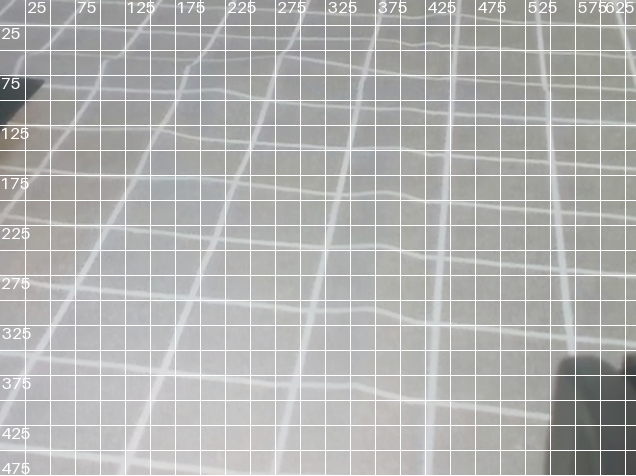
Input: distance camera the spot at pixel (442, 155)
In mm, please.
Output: 420 mm.
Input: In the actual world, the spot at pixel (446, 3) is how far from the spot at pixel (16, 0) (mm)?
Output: 285 mm.
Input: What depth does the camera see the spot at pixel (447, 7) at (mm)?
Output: 555 mm.
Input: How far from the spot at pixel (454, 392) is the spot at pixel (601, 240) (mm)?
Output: 114 mm.
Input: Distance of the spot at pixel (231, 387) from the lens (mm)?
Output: 301 mm.
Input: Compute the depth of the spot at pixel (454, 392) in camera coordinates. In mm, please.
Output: 300 mm.
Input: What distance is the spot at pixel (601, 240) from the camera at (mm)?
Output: 369 mm.
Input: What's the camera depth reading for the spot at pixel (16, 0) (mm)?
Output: 561 mm.
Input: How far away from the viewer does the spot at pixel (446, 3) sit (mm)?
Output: 561 mm.
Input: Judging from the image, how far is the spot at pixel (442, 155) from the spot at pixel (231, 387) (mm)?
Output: 178 mm.
